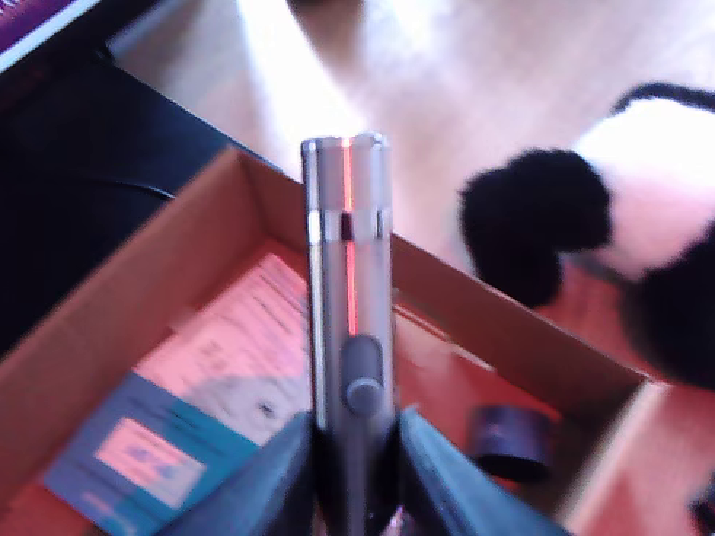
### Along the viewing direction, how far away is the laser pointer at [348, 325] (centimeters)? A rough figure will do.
From the lens, the laser pointer at [348, 325] is about 11 cm away.

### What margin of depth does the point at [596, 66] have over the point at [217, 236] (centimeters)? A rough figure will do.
Depth-wise, the point at [596, 66] exceeds the point at [217, 236] by 9 cm.

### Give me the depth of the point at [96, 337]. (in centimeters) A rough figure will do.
The point at [96, 337] sits 28 cm from the camera.

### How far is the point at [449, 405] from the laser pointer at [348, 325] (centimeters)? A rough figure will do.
Going straight from the point at [449, 405] to the laser pointer at [348, 325] covers 19 cm.

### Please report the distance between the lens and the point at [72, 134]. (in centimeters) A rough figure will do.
In camera coordinates, the point at [72, 134] has a depth of 40 cm.

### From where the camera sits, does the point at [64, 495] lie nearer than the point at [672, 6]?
yes

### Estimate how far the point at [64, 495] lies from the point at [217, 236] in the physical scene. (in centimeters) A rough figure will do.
The distance separating the point at [217, 236] and the point at [64, 495] is roughly 13 cm.

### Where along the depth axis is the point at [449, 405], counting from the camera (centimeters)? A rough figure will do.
The point at [449, 405] is at a depth of 29 cm.

